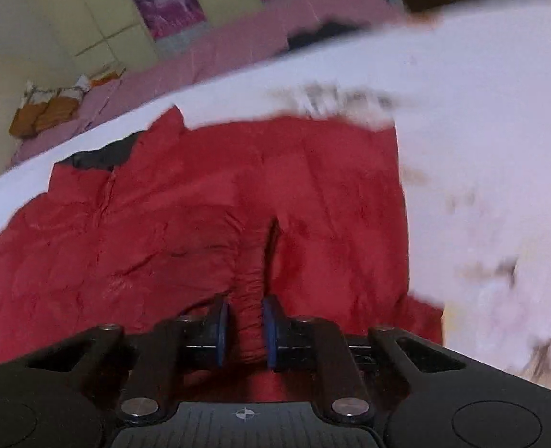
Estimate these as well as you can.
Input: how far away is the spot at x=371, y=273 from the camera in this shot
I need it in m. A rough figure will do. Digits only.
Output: 0.19
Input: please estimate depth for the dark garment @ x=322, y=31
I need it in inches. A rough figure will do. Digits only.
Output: 39
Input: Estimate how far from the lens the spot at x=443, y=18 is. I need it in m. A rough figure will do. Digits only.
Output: 0.43
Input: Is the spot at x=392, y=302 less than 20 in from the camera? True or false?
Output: True.
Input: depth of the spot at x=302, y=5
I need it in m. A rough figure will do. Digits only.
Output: 1.56
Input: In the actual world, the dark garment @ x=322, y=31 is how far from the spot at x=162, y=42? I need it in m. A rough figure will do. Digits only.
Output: 1.60
